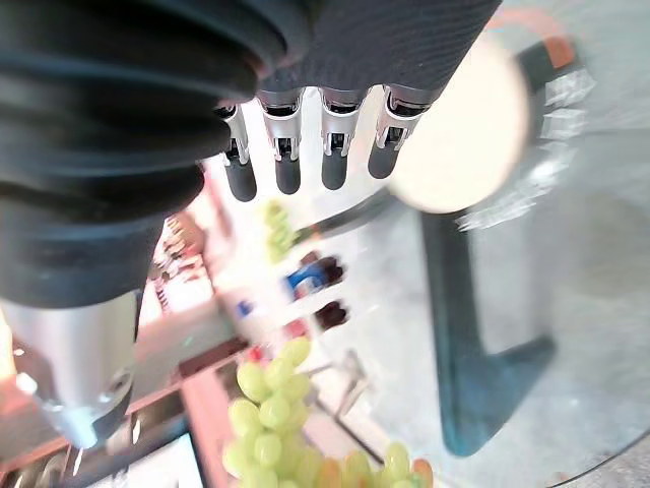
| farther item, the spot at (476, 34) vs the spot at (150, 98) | the spot at (476, 34) |
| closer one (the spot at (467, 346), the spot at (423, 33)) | the spot at (423, 33) |
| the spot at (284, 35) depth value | 0.061 m |
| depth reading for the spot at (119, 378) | 0.097 m |
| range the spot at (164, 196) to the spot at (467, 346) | 0.550 m |
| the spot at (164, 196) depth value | 0.058 m |
